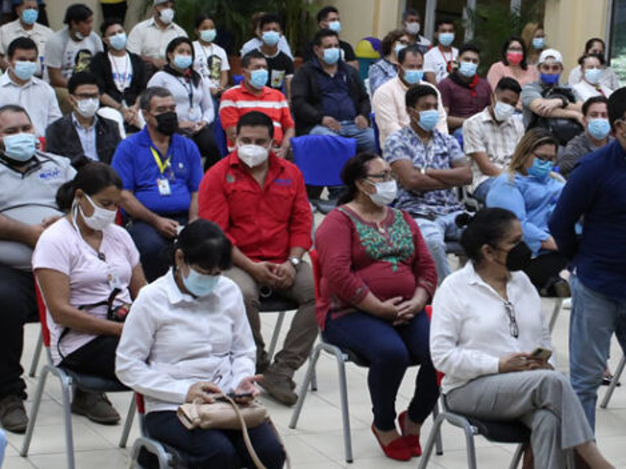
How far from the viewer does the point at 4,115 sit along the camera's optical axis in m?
7.36

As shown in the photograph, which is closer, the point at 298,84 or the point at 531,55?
the point at 298,84

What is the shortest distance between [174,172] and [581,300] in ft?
9.45

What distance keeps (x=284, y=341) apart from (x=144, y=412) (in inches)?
82.7

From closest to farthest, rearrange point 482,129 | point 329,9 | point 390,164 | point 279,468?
point 279,468, point 390,164, point 482,129, point 329,9

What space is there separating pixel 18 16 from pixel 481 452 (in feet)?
42.5

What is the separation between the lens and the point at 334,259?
6.87 metres

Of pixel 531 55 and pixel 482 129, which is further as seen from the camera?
pixel 531 55

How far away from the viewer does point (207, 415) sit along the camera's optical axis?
5304mm

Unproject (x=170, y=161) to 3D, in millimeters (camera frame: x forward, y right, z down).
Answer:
(8346, -759, -388)

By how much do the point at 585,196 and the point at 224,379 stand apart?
64.4 inches

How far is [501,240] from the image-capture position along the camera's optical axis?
5913mm

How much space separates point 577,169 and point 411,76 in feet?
17.2

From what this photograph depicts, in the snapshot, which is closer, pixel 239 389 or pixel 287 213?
pixel 239 389

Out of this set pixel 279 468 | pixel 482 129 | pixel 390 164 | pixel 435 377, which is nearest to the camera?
pixel 279 468

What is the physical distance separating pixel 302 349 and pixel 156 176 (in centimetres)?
136

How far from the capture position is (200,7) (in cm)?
1860

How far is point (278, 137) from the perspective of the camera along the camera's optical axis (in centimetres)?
1092

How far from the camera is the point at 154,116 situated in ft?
27.1

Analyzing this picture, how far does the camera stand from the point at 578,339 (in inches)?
244

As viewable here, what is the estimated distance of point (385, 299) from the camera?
6990 millimetres

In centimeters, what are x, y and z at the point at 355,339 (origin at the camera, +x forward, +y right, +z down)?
(681, 19, 46)

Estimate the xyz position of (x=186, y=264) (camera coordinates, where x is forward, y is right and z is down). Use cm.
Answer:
(557, -45, 11)
